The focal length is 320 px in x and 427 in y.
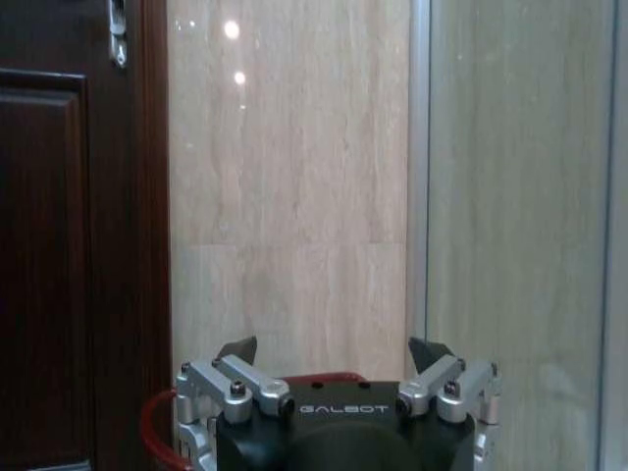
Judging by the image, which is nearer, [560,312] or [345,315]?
[560,312]

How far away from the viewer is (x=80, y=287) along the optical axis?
714 mm

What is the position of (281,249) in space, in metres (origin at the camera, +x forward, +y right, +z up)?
(0.677, -0.077, -0.013)

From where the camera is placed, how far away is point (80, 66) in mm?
692

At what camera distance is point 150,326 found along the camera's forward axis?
2.036 ft

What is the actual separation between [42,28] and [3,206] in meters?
0.30

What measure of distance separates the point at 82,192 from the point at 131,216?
110 millimetres

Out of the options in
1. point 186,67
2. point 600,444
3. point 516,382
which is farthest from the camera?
point 186,67

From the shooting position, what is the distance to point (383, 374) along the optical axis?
2.355 ft

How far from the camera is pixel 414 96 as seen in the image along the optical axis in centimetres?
68.6

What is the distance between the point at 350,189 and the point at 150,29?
17.99 inches

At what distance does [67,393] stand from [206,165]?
0.53m

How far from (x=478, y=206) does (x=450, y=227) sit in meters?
0.09

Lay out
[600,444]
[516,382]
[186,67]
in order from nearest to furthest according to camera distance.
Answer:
[600,444]
[516,382]
[186,67]

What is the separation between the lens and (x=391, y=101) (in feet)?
2.29

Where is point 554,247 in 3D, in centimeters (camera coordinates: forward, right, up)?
(39.8, 29.9, -0.6)

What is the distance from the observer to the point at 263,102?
2.169 feet

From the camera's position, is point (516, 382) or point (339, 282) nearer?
point (516, 382)

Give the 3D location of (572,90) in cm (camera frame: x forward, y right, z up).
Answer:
(37.9, 30.6, 13.5)

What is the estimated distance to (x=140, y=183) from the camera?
2.005ft

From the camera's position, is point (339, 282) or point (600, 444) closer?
point (600, 444)

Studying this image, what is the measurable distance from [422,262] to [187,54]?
1.905 feet

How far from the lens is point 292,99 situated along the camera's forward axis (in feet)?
2.20
